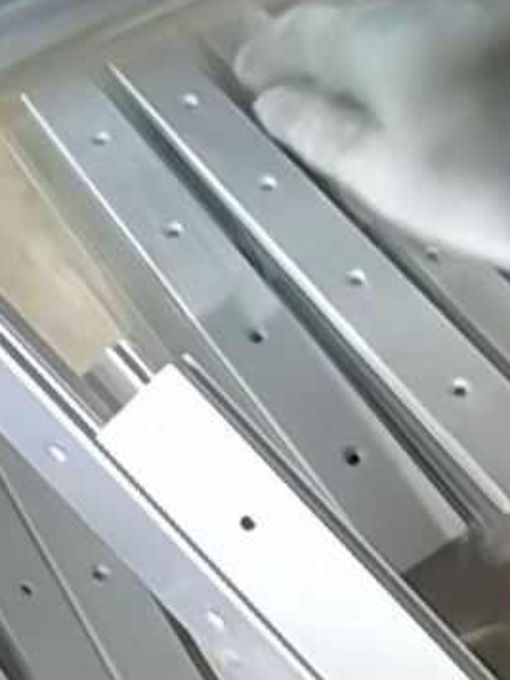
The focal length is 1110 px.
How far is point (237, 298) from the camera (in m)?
0.41
